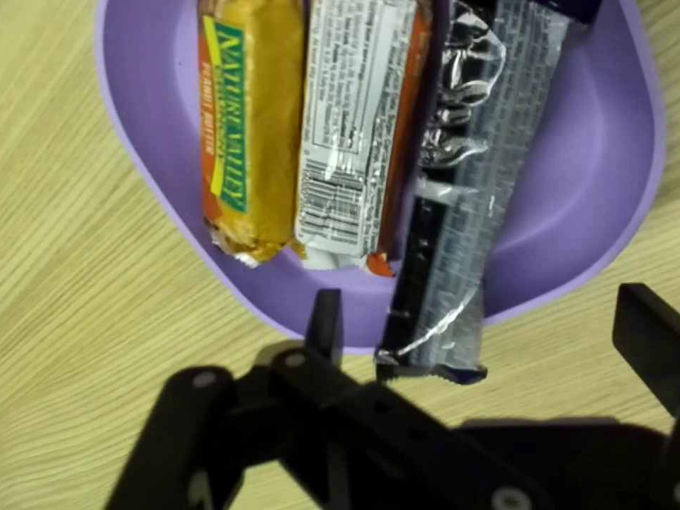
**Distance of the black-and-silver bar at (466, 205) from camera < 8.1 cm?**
No

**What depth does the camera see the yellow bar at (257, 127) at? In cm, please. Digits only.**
19.1

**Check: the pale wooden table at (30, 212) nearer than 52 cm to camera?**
Yes

